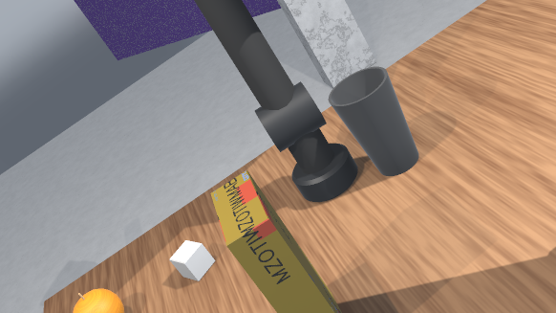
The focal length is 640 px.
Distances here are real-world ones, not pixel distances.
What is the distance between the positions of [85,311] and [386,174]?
1.275 feet

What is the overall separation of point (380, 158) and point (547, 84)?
0.201 metres

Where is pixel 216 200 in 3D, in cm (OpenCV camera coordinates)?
(-5.3, 3.8, 55.0)

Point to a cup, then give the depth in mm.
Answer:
[375,120], 695 mm

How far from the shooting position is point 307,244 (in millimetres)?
724

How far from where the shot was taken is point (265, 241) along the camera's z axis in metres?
0.494

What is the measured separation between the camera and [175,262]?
77.7 cm

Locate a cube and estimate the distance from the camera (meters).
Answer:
[192, 260], 0.766 meters

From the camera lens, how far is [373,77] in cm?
73.1

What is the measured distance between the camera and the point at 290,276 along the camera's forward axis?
0.512 metres

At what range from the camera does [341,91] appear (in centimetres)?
73.8

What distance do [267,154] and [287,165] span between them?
0.063 metres

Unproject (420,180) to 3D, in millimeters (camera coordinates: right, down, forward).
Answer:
(156, 26, 713)

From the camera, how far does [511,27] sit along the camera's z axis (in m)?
0.871

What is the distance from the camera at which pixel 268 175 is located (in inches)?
35.04

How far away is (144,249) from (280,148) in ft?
0.958

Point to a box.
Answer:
(284,273)
